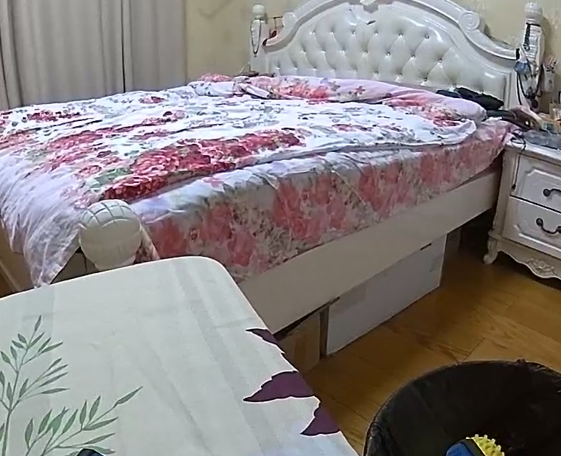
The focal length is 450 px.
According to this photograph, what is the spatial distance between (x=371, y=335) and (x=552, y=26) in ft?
5.543

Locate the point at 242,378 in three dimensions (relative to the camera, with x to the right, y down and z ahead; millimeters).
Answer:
(-25, 99, 287)

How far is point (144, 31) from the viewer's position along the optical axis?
291.0 centimetres

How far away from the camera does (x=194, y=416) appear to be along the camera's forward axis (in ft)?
0.823

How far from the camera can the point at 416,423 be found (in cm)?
35.2

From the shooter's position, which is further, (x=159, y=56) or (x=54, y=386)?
(x=159, y=56)

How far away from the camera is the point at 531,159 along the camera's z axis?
156.7 centimetres

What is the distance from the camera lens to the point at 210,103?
187.2 cm

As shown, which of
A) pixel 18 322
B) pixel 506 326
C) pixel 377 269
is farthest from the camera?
pixel 506 326

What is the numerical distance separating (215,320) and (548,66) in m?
2.055

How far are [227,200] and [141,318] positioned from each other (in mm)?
441

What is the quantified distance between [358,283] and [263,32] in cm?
229.5

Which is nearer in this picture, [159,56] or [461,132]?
[461,132]

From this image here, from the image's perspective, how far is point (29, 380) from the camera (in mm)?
276

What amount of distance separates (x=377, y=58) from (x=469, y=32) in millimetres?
547

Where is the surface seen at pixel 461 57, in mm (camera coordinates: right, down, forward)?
(867, -877, 2001)

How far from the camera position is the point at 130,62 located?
2901 millimetres

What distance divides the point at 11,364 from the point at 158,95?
214.6 cm

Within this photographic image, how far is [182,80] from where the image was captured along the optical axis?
127.84 inches

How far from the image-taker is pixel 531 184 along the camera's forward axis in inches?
62.66

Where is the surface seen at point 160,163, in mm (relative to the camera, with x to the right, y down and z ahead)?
(-204, -116, 760)

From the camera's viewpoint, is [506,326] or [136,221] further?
[506,326]

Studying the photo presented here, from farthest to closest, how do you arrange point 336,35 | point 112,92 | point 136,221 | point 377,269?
1. point 112,92
2. point 336,35
3. point 377,269
4. point 136,221
